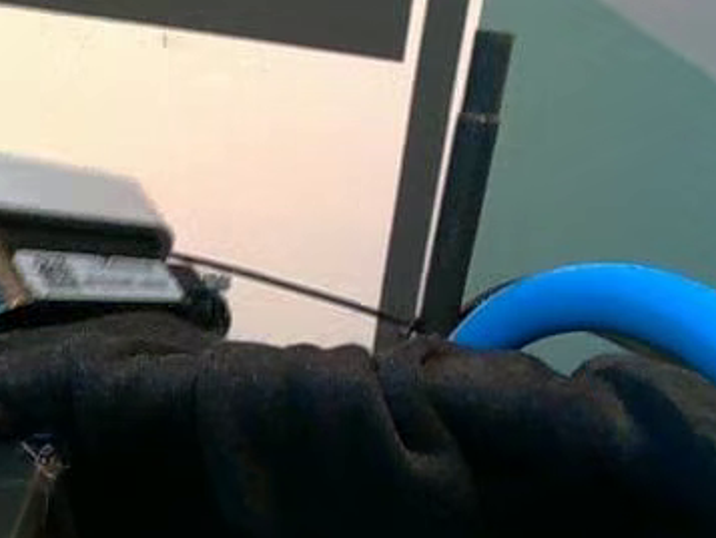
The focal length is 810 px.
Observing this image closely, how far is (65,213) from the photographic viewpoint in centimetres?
12.0

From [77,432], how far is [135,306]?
0.04 meters

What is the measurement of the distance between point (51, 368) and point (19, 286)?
26 mm

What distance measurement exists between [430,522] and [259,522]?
1.7 centimetres

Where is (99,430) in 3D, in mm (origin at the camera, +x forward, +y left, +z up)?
(84, 28, -17)

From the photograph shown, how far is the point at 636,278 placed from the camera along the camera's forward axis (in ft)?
0.27

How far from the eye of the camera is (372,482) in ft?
0.24

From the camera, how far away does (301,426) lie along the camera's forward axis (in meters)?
0.08

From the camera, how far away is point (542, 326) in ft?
0.28

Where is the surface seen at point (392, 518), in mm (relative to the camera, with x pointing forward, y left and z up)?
(74, -3, -23)

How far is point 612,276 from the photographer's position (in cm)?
8.3

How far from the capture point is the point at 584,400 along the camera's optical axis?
73 mm

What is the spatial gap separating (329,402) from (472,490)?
1.5 centimetres

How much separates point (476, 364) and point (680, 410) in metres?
0.02

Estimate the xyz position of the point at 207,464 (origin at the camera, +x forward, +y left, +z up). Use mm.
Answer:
(81, 15, -20)

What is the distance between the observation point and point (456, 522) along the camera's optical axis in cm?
7.3

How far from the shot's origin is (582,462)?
71 mm

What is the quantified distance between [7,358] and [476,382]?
0.174ft
